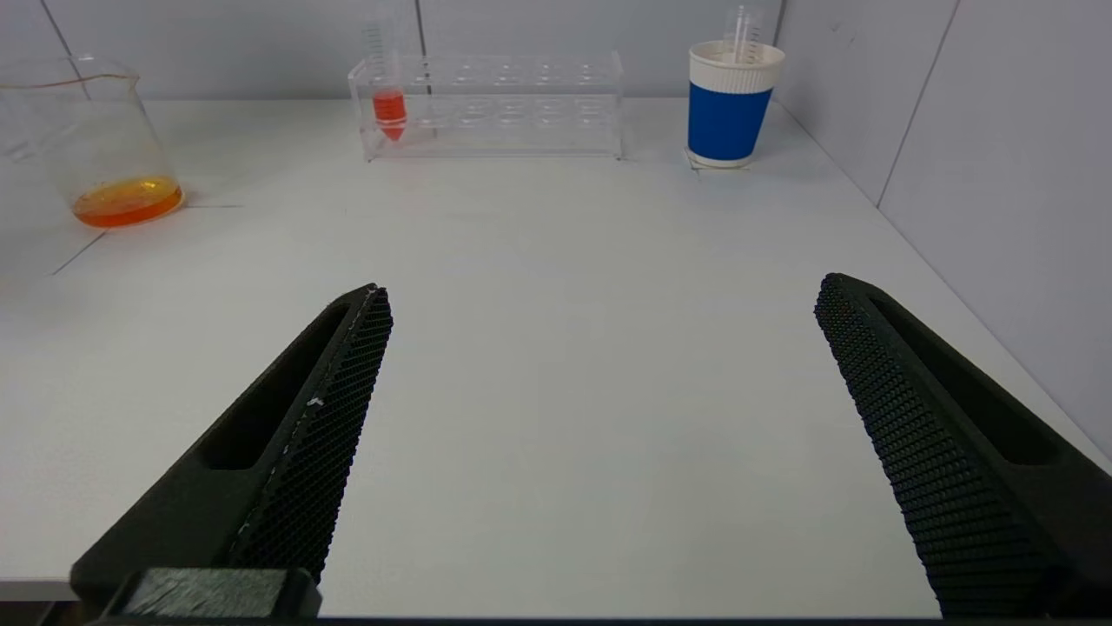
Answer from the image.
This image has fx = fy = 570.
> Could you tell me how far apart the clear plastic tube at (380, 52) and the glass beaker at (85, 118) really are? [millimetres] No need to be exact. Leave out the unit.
310
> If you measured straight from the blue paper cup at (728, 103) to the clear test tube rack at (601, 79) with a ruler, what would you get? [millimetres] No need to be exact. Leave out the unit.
239
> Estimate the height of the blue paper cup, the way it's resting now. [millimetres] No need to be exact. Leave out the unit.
89
